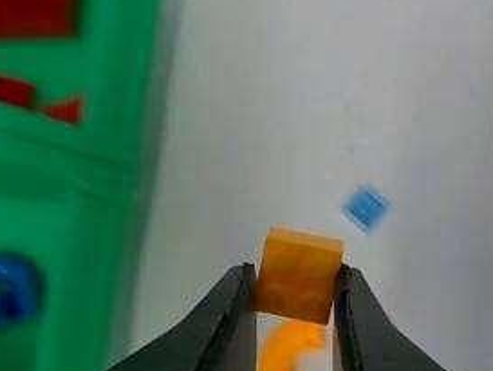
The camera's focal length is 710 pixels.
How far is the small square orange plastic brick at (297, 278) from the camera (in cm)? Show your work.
Real size ≈ 1.7 cm
Endpoints: (289, 317), (307, 234)
Size in pixels = √((307 - 289)² + (317 - 234)²) = 85 px
Depth = focal length × real size / size in pixels = 710 × 1.7 / 85 = 14.2 cm
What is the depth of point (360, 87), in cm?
37.0
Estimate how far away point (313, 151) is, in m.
0.362
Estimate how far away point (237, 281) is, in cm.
13.3
